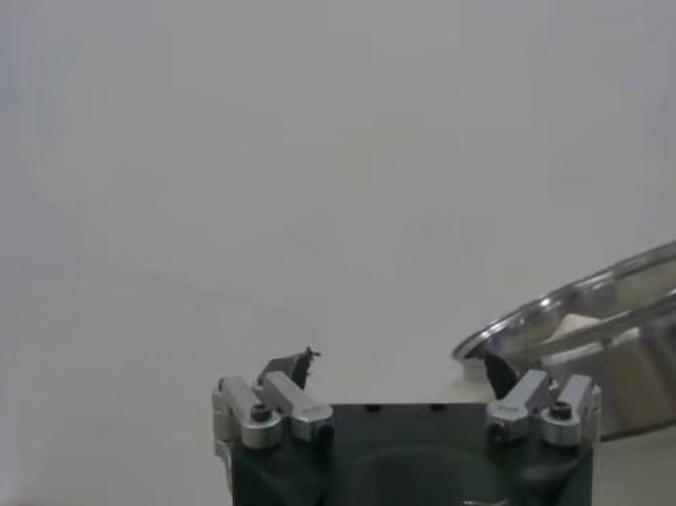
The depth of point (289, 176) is 70 cm.
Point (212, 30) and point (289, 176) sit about 26 cm from each other.
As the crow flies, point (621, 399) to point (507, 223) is 45 cm.
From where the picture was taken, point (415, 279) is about 68 cm away.
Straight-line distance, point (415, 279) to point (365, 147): 22 cm.
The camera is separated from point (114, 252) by 69 cm.
